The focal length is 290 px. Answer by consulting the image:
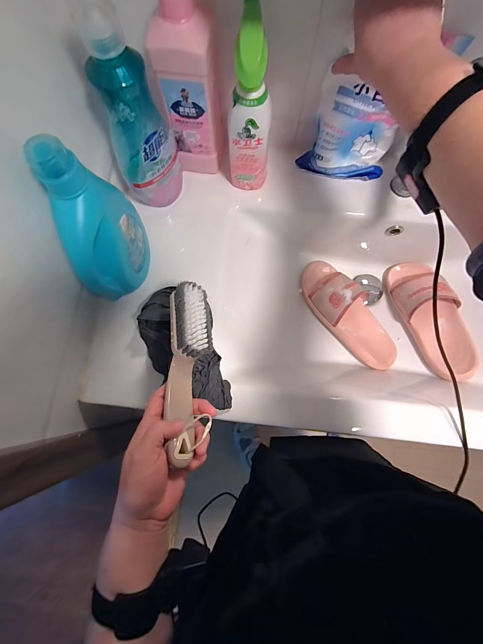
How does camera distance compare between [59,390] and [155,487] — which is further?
[59,390]

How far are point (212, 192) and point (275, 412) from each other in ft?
1.443

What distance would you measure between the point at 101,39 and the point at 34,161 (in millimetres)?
154

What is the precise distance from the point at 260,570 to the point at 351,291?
484 mm

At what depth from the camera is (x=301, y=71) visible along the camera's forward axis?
0.443 meters

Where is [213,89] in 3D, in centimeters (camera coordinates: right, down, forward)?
(-4.1, -33.8, 42.8)

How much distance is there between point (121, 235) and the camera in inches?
15.63

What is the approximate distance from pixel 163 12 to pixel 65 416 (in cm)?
53.0

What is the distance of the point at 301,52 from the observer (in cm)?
42.1

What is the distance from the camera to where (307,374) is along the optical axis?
1.900 ft

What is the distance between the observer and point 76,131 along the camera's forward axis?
15.58 inches

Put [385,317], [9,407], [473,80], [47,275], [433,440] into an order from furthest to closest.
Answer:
1. [385,317]
2. [433,440]
3. [47,275]
4. [9,407]
5. [473,80]

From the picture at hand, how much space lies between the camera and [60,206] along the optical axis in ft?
1.051

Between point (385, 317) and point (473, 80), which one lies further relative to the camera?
point (385, 317)

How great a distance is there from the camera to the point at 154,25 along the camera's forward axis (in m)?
0.347

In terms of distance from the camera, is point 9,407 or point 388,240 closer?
point 9,407

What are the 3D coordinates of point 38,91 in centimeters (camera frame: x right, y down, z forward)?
(-22.6, -25.6, 32.6)

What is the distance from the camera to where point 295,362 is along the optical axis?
58.6 centimetres

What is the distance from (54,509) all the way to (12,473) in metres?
1.623

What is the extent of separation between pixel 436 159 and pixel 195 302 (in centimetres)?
27.8

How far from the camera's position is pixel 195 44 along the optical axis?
1.167 feet

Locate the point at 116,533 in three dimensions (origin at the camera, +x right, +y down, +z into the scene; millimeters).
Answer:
(-113, 191, 266)

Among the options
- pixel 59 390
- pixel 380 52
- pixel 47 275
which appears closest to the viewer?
pixel 380 52
